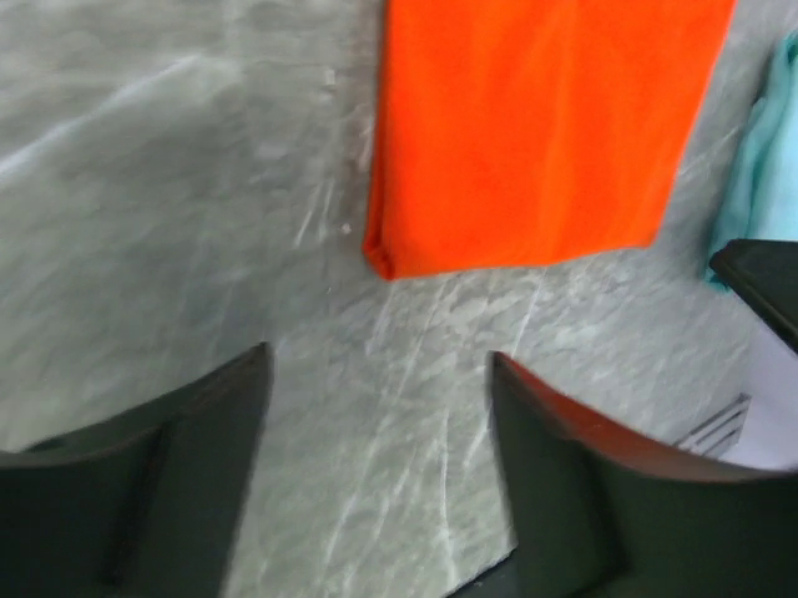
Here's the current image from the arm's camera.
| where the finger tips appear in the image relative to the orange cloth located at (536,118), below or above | Below. |
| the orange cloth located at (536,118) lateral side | Right. |
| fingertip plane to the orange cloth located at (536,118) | 12.2cm. |
